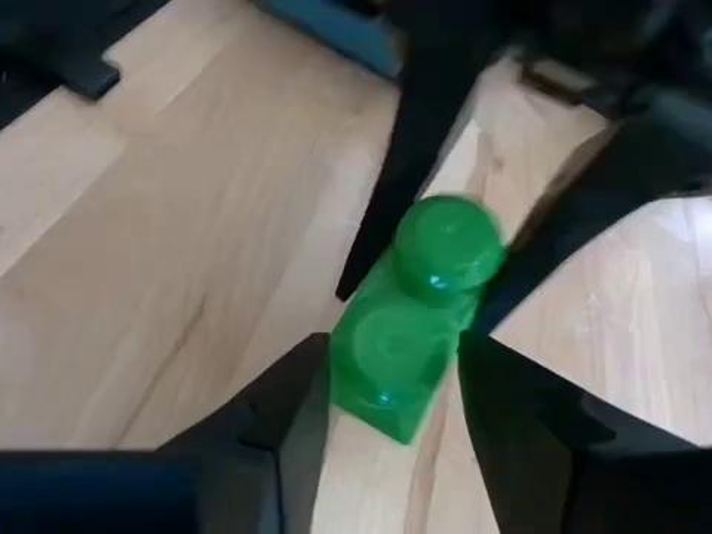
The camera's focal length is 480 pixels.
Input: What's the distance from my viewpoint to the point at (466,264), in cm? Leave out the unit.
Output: 10.2
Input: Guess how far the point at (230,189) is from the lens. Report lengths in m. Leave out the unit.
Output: 0.238
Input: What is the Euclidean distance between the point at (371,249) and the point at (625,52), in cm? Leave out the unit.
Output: 7.8
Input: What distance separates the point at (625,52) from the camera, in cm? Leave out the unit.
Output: 11.5
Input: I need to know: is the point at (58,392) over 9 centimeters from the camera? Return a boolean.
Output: true
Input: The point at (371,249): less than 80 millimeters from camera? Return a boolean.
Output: false
